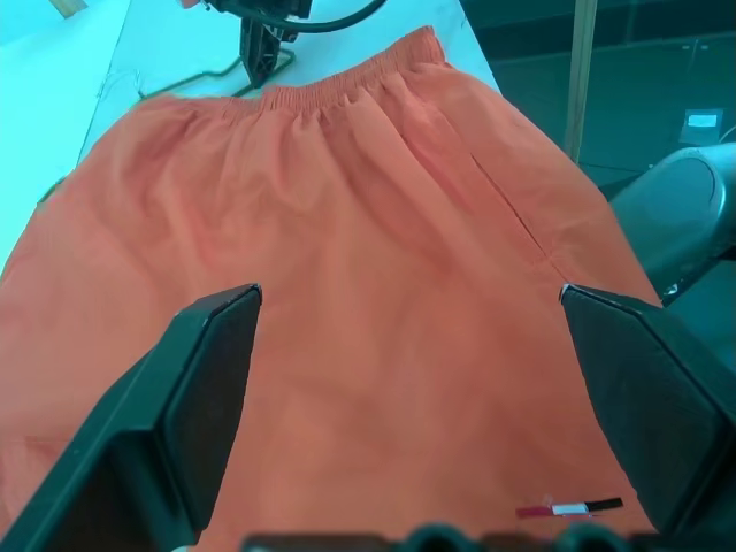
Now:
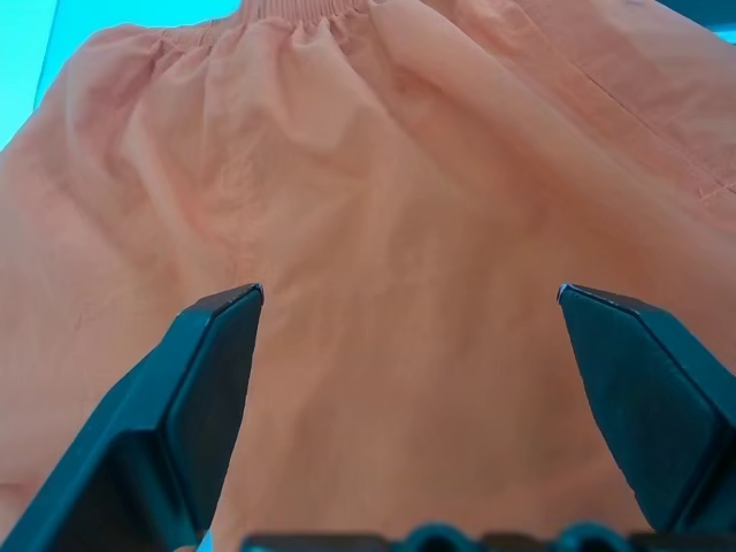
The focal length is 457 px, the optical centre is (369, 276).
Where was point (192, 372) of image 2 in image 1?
on the gripper
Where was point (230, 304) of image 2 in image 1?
on the gripper
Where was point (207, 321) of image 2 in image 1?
on the gripper
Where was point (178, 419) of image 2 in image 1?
on the gripper
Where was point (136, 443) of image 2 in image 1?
on the gripper
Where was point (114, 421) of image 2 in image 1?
on the gripper
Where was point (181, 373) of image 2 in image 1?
on the gripper
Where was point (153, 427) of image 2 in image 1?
on the gripper
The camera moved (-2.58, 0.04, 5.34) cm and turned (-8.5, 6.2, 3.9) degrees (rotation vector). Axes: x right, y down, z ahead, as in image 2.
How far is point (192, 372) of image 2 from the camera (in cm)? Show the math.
Match in image 1: it moves with the camera, so can't triangulate
Estimated depth ≈ 6.6 cm
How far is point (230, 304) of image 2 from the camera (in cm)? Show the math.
Match in image 1: it moves with the camera, so can't triangulate
Estimated depth ≈ 8.4 cm
